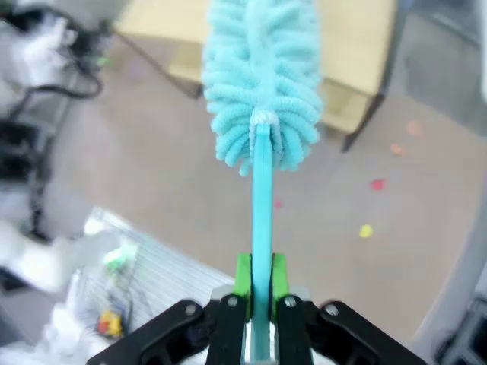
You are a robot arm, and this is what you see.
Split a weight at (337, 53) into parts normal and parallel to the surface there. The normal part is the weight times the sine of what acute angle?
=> About 88°
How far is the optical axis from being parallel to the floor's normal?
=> About 13°
